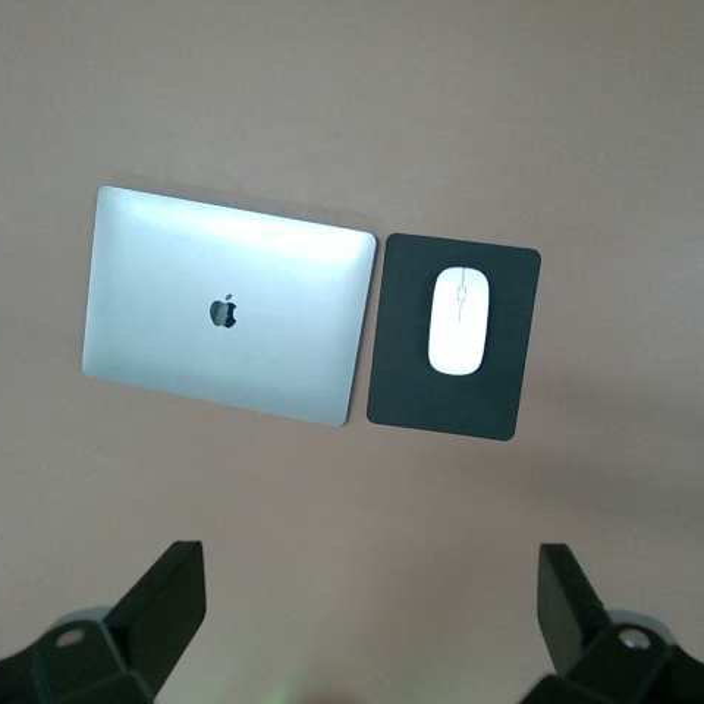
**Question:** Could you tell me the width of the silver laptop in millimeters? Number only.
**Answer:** 211

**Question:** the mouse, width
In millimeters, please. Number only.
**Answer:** 56

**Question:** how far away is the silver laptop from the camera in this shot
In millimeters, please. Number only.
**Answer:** 615

